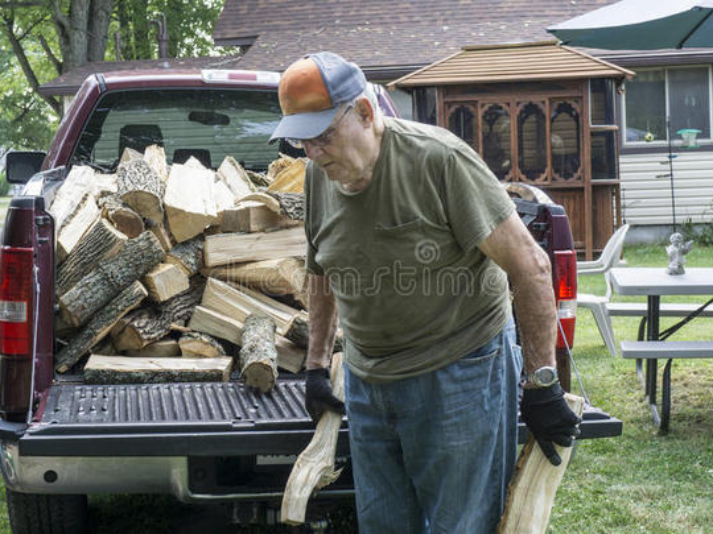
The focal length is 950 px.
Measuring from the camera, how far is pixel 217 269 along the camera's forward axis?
4.52 metres

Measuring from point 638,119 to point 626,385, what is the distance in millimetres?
10827

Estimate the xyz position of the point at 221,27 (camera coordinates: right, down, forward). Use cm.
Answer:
(-281, -500, 1983)

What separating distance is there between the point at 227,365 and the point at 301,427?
889mm

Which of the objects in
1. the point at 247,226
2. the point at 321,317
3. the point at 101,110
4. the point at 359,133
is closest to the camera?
the point at 359,133

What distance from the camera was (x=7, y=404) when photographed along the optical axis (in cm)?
339

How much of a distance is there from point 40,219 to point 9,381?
23.8 inches

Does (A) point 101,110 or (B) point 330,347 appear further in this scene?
(A) point 101,110

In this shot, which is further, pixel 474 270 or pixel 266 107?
pixel 266 107

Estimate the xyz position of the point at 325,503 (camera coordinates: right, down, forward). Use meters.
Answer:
(-0.11, 0.85, 3.41)

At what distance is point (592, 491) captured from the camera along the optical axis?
470cm

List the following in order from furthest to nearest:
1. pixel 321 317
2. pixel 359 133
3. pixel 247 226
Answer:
pixel 247 226
pixel 321 317
pixel 359 133

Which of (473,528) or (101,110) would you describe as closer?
(473,528)

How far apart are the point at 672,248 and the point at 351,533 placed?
9.90 ft

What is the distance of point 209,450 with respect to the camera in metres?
3.17

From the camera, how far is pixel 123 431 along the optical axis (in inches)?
124

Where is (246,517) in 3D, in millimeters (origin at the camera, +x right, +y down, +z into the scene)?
(-390, 888, 3376)

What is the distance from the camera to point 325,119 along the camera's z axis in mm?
2383

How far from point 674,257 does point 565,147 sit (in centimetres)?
939

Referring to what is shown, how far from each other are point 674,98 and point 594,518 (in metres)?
13.5

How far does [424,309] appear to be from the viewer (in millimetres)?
2550

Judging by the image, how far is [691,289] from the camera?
5604 mm

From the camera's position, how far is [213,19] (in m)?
27.0
